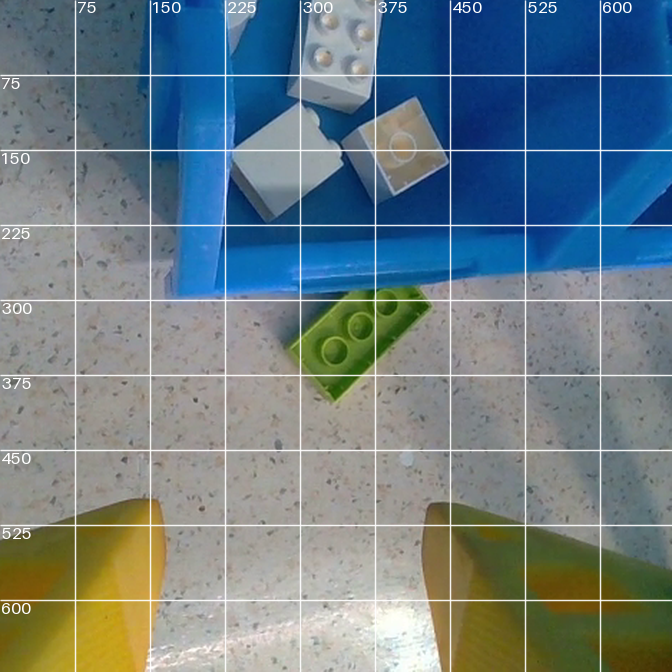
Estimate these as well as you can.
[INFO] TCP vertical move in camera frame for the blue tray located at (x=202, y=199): up
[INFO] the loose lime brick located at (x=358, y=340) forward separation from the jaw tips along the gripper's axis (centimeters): 14.5
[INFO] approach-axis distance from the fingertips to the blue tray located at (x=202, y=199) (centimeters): 7.4
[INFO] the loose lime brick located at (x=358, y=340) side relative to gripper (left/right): right
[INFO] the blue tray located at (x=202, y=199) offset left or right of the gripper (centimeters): 2.4 to the left
